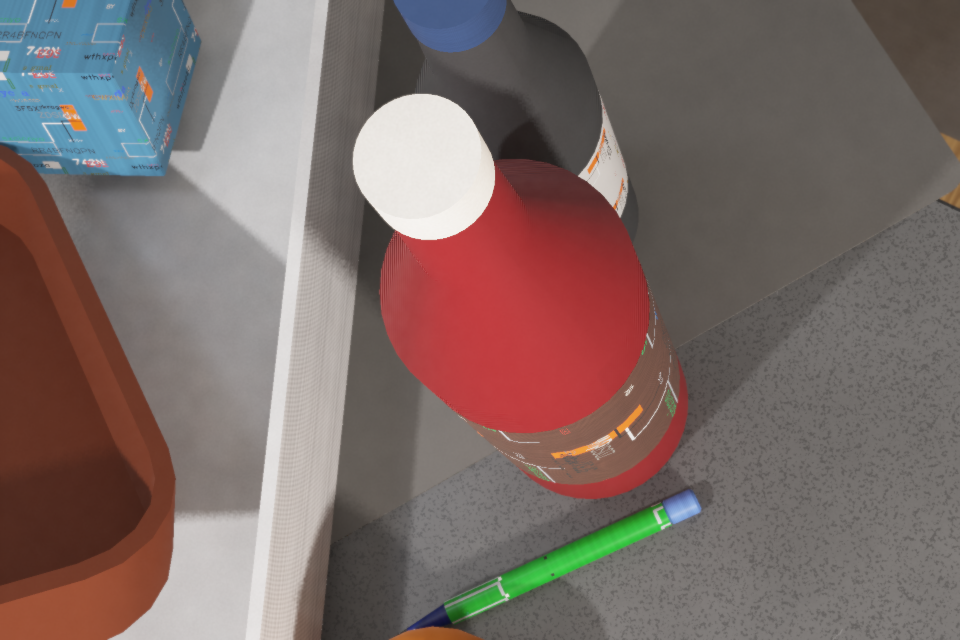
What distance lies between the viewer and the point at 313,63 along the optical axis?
0.66 m

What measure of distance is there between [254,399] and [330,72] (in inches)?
5.41

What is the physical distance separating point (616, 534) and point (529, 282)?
22.6 cm

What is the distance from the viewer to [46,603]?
56.9 cm

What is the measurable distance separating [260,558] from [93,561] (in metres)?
0.07

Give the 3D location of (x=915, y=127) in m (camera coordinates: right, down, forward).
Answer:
(0.171, -0.075, 0.686)

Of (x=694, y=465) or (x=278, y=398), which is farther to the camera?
(x=694, y=465)

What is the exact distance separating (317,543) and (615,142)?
7.60 inches

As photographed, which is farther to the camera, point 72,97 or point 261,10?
point 261,10

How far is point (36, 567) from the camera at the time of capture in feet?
2.02

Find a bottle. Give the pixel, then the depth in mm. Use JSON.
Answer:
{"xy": [520, 302], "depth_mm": 462}

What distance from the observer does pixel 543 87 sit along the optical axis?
0.54 meters

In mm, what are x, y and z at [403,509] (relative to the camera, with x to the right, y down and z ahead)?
(-30, 75, 691)

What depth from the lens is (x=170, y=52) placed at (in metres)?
0.72

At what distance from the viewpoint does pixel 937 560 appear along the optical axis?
0.65 meters

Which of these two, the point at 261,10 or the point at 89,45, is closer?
the point at 89,45

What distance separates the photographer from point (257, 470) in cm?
70.2

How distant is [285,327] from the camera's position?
2.089 ft
